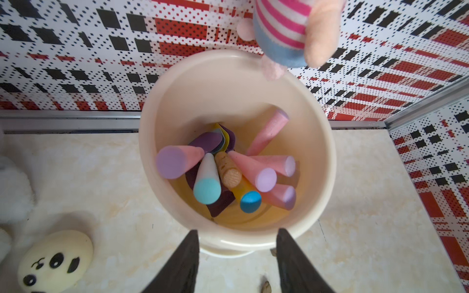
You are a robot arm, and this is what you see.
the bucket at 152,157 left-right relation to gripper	left
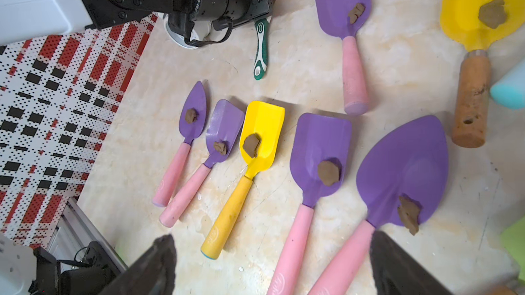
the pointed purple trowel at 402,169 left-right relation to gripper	right
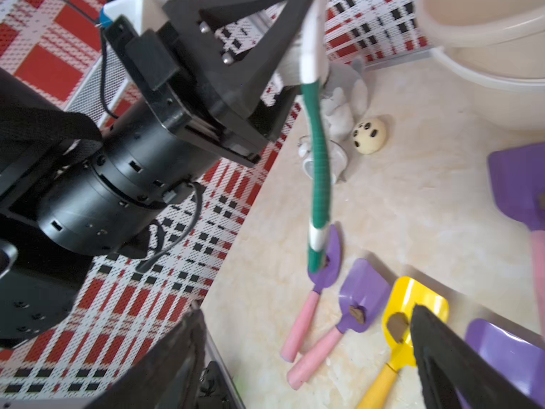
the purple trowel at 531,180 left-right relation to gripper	right
